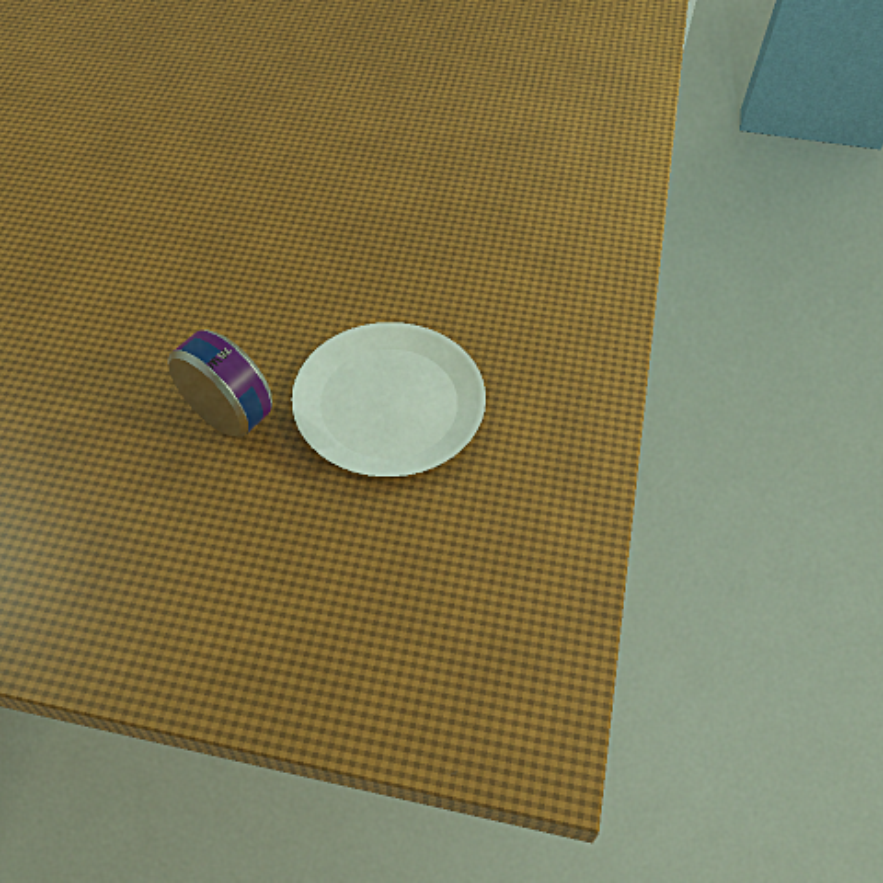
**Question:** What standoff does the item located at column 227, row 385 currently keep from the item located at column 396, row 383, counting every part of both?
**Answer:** 0.021 meters

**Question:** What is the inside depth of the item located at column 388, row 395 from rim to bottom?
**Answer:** 0.009 meters

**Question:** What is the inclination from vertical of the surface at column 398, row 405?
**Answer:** 90 deg

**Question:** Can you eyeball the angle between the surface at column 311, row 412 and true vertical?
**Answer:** 66 deg

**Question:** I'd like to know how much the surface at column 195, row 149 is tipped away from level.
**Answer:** 0 deg

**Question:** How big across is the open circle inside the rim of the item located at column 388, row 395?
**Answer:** 0.151 meters

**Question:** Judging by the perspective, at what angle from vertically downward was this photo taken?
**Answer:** 35 deg

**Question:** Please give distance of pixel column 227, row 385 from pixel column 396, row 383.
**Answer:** 0.155 meters

